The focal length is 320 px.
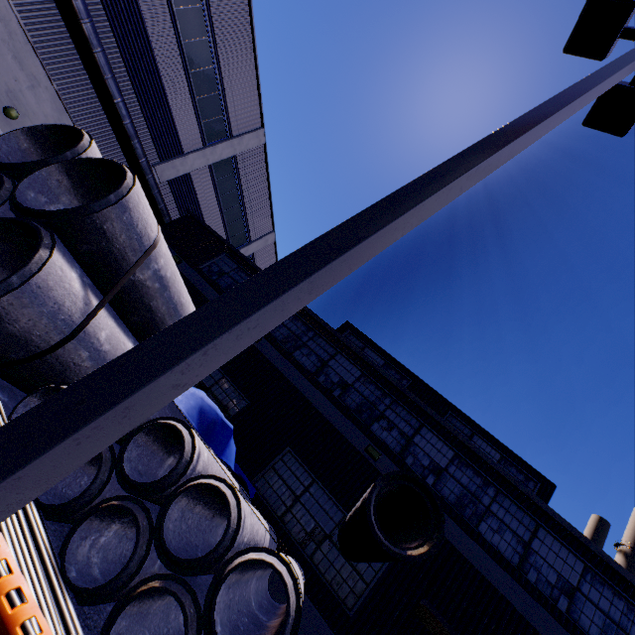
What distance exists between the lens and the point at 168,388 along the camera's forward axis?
1.13 meters

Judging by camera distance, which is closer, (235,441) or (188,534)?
(188,534)

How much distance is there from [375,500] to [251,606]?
2971 millimetres

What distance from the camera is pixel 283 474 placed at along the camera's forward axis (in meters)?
9.58

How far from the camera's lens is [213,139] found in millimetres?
18859

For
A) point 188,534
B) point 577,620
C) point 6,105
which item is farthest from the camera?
point 6,105

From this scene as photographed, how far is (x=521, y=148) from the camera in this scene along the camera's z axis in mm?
2461

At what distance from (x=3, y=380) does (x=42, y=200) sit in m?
3.40

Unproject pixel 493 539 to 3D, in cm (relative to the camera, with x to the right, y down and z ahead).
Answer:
(483, 608, 870)

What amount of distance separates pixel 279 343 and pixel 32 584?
9.65m

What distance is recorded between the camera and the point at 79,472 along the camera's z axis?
4.84 metres

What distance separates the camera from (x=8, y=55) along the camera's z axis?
456 inches

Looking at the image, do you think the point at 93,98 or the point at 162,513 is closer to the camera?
the point at 162,513

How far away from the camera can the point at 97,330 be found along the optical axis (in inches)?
225

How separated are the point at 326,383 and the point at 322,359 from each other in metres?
0.99

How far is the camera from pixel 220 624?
3.47 meters

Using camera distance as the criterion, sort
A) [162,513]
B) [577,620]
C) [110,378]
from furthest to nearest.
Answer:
[577,620]
[162,513]
[110,378]

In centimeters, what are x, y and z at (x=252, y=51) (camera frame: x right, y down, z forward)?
(-356, -1459, 1739)

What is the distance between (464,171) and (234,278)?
1350 centimetres

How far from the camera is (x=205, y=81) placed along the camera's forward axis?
16.8 metres

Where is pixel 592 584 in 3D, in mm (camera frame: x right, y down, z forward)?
(7073, 6869, 8156)

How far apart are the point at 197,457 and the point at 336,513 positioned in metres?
6.14

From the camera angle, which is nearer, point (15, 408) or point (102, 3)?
point (15, 408)
